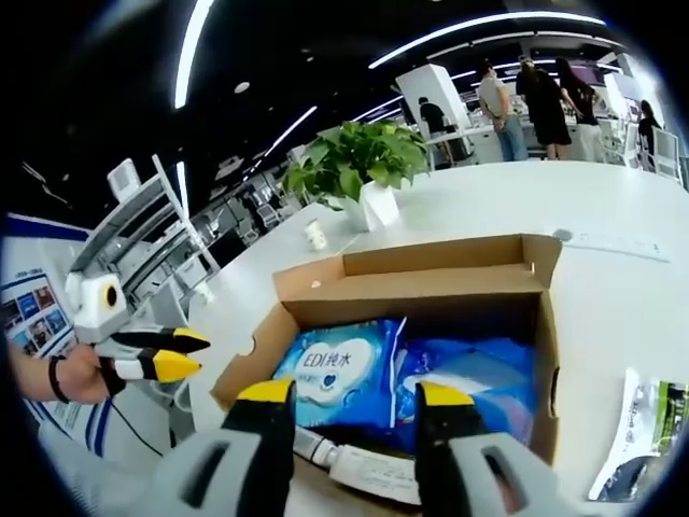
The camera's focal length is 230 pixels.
Could you estimate how far the spot at pixel (x=396, y=349) is from the camera (inches)?
Answer: 6.9 inches
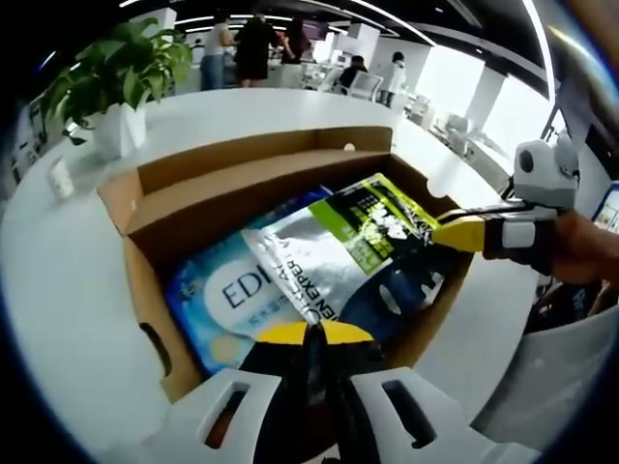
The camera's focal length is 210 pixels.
Could you estimate how far the spot at pixel (x=431, y=372) is from the camera (inches)?
Answer: 5.9 inches
